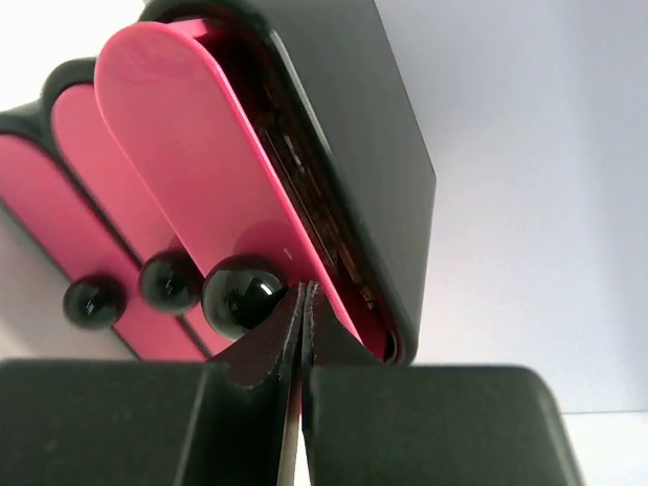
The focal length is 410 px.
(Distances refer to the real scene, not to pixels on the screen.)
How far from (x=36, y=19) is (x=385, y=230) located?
26.1cm

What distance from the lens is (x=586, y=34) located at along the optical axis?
0.292 metres

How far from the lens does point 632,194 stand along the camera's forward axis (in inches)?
13.45

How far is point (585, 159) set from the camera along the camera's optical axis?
338mm

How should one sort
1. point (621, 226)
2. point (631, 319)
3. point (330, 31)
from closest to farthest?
point (330, 31), point (621, 226), point (631, 319)

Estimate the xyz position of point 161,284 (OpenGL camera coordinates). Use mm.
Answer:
(-69, -18, -173)

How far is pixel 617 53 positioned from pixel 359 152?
248mm

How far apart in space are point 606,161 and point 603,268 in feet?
0.360

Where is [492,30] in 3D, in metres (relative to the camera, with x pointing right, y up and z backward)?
(0.127, 0.160, -0.308)

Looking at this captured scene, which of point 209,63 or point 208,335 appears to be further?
point 208,335

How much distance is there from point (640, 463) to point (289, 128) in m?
0.543

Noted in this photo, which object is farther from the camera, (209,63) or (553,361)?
(553,361)

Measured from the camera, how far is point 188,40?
110mm

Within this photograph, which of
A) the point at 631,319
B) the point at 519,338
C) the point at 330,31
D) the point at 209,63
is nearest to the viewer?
the point at 209,63

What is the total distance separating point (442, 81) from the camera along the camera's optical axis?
33.7 centimetres

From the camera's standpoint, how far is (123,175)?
170mm

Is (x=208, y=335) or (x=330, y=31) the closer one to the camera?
(x=330, y=31)

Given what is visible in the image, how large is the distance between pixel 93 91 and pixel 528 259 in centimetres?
39.0

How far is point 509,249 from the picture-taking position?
40.5 cm

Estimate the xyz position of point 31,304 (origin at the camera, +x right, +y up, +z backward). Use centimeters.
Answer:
(-15.8, -3.3, -21.9)

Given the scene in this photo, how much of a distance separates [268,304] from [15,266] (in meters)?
0.168

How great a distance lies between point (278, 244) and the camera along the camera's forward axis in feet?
0.458

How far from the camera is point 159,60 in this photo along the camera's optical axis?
4.48 inches
